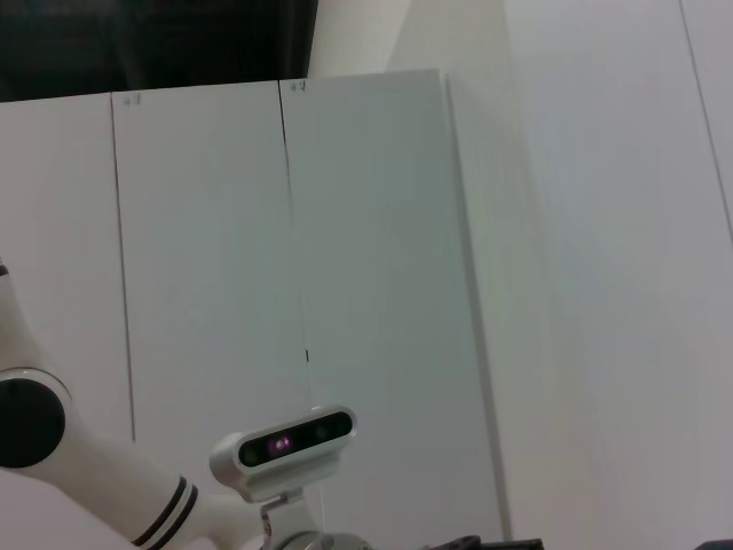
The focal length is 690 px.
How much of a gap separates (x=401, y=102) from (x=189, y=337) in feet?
2.113

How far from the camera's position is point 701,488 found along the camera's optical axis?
748 millimetres

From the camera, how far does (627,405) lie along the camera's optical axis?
88.2cm

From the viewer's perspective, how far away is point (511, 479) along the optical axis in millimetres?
1296

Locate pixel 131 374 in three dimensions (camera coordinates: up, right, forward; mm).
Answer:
(-184, -462, 1326)

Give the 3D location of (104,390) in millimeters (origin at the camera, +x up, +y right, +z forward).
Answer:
(-214, -509, 1320)

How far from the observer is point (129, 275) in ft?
4.430

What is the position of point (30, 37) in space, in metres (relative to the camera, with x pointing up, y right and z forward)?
(1.416, -2.029, 4.127)

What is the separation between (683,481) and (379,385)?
673 millimetres

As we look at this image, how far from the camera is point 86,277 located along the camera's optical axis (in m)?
1.342

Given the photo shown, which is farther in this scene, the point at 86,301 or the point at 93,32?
the point at 93,32

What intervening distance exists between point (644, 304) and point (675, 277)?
0.071 m

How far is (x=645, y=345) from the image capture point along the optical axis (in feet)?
2.715

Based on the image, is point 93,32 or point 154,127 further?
point 93,32

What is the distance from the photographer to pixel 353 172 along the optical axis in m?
1.424

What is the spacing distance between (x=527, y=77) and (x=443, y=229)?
1.389ft

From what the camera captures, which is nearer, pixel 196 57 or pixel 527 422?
pixel 527 422

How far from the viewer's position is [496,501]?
134.6 centimetres

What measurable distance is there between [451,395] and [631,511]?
511 millimetres

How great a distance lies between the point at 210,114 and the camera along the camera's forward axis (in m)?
1.420

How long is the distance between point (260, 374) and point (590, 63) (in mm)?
821
